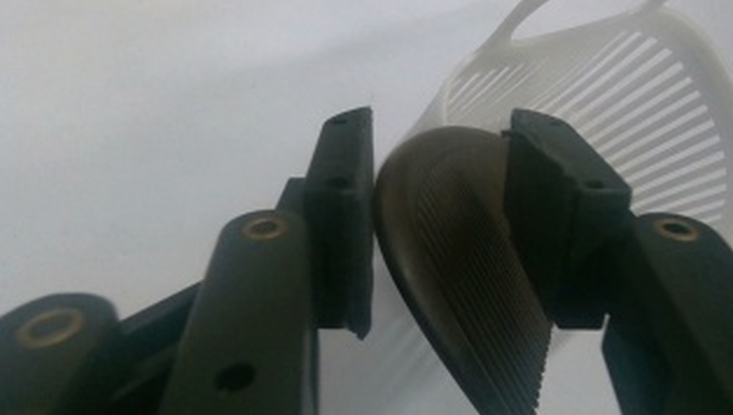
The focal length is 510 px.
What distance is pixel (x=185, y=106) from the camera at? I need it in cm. Somewhere near 21.7 cm.
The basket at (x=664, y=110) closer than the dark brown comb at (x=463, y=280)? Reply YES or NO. NO
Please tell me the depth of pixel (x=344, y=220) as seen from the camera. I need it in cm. Roughly 8.4 cm from the viewpoint.
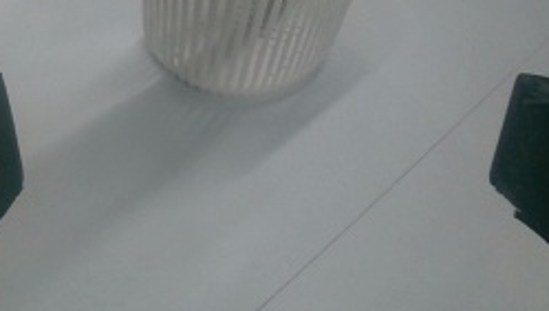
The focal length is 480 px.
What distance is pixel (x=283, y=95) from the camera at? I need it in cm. Somewhere near 29.2 cm.
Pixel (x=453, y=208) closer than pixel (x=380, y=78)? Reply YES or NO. YES
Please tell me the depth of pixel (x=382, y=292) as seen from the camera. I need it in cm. Roughly 23.7 cm from the viewpoint.
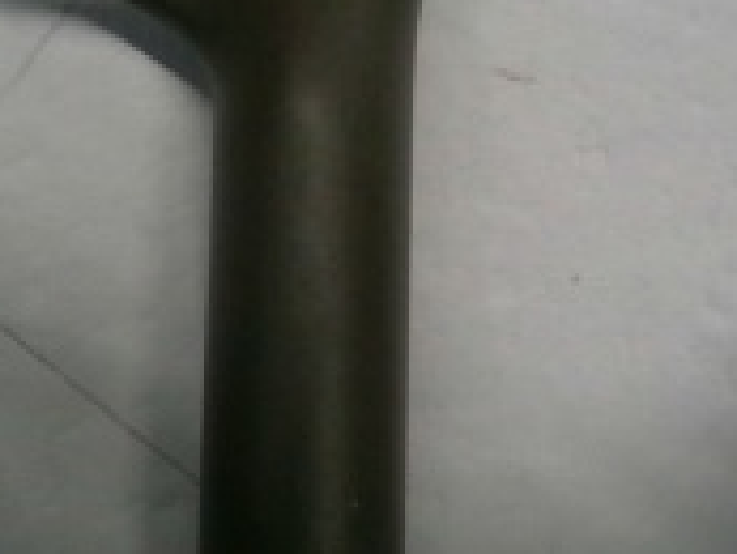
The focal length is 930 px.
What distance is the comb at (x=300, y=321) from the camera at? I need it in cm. Somewhere near 7.9 cm.
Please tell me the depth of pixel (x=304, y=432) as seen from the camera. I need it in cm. Roughly 7.8 cm from the viewpoint.
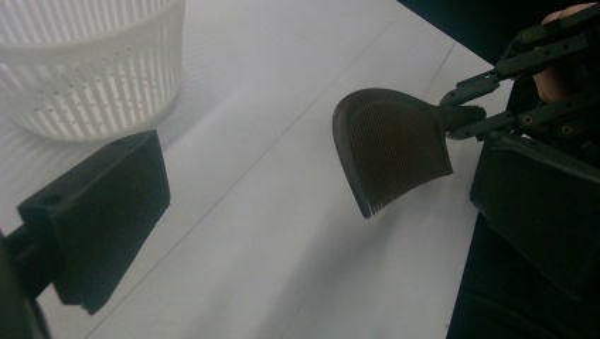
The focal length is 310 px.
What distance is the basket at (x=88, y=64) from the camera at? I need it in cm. Somewhere near 15.9 cm.
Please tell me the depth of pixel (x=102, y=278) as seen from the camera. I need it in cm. Roughly 6.3 cm from the viewpoint.
